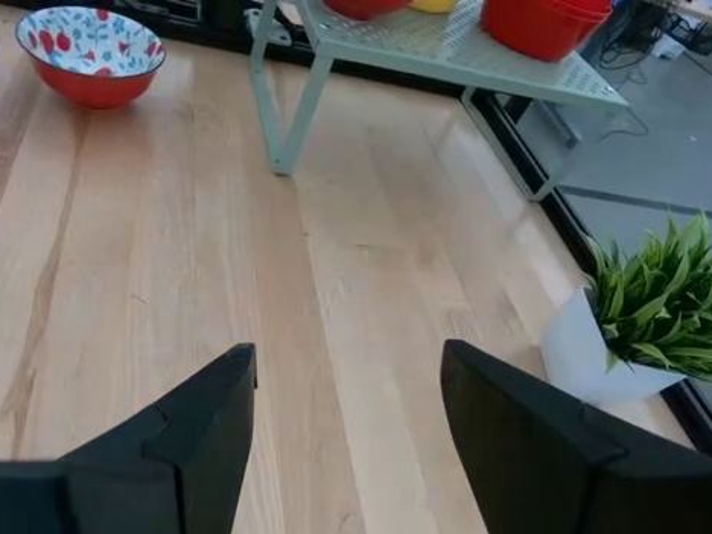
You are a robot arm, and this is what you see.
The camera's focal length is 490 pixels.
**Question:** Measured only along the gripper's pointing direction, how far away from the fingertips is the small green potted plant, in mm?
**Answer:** about 180 millimeters

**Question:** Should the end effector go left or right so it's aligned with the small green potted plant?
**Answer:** right

